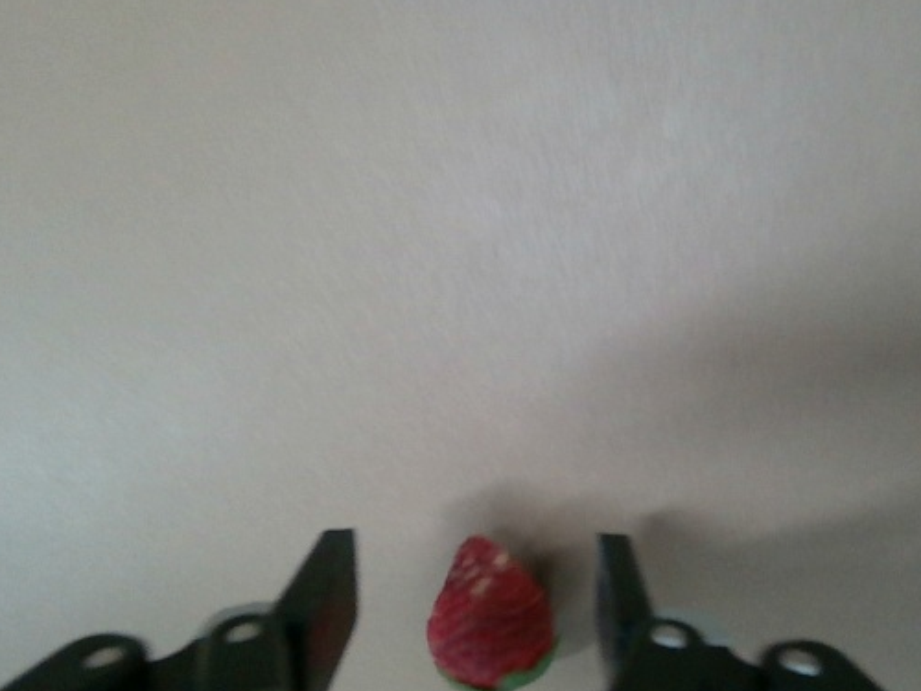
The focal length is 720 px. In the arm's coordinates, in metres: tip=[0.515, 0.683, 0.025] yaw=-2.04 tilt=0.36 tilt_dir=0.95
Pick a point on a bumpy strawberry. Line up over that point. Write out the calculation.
Bumpy strawberry: at (490, 627)
Going straight down, the gripper lands at: (523, 524)
Error right in the image ≈ -0.001 m
Error up in the image ≈ -0.018 m
Image right, in the arm's axes = (cos(yaw), sin(yaw)) = (cos(-2.04), sin(-2.04)) = (-0.452, -0.892)
Image up, in the arm's axes = (-sin(yaw), cos(yaw)) = (0.892, -0.452)
Move = error right × image right + error up × image up = -0.001 × (-0.452, -0.892) + (-0.018) × (0.892, -0.452) = (-0.016, 0.009) m
Target = tip + move = (0.515, 0.683) + (-0.016, 0.009) = (0.499, 0.692) m
Distance to move = √((-0.016)² + 0.009²) = 0.018 m
Lined up before moving (within 0.02 m)? 0.018 < 0.02, so yes
